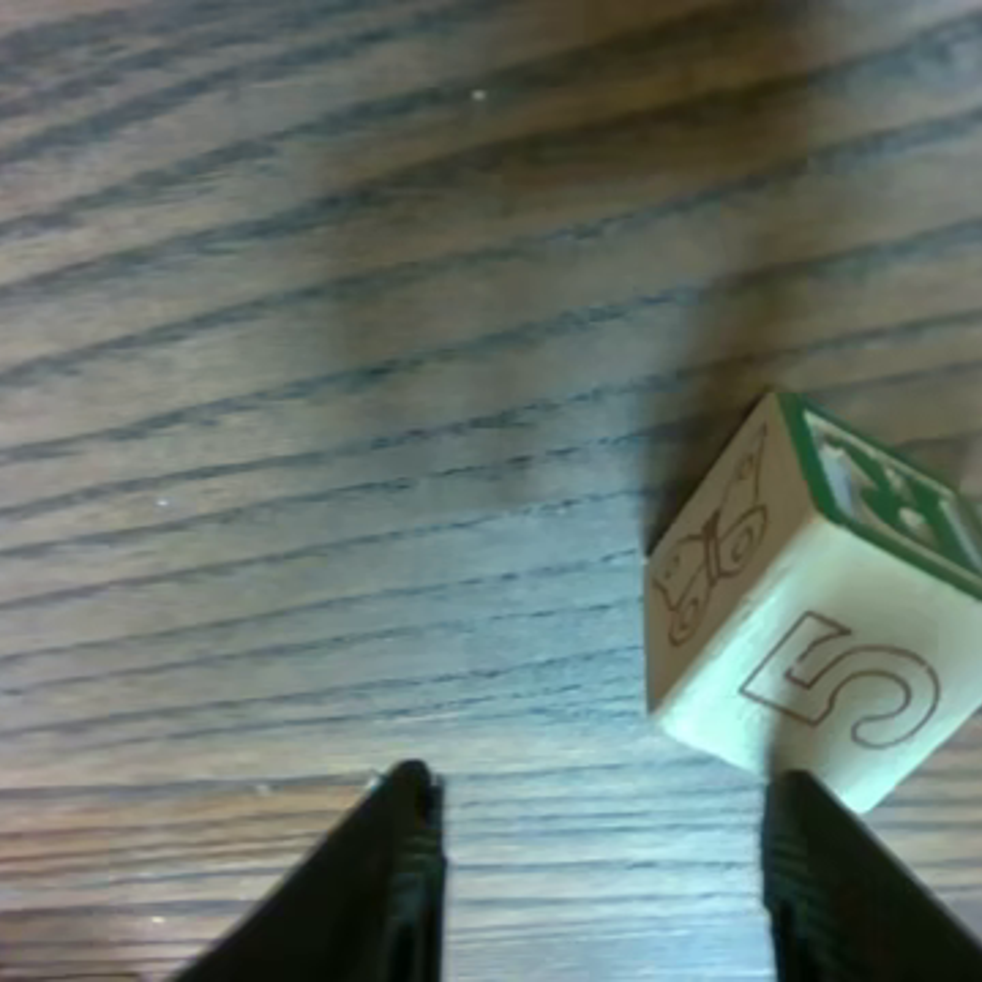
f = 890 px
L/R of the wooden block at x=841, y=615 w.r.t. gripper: Right.
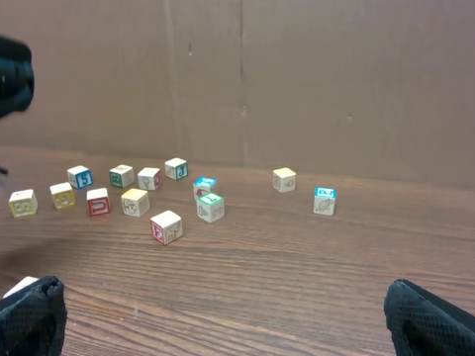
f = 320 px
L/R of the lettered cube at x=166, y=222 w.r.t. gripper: Left.
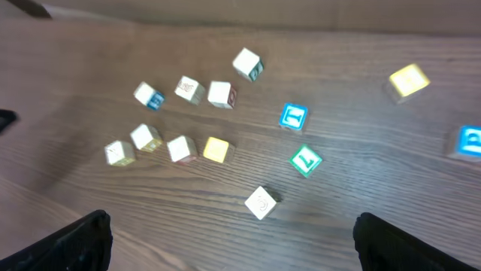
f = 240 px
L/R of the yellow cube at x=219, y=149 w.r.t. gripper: Left.
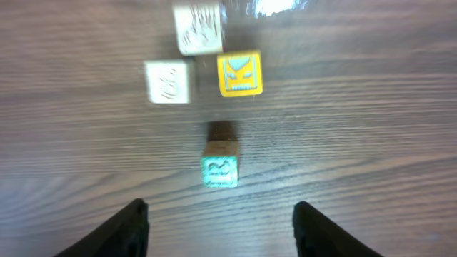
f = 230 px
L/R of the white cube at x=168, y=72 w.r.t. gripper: Left.
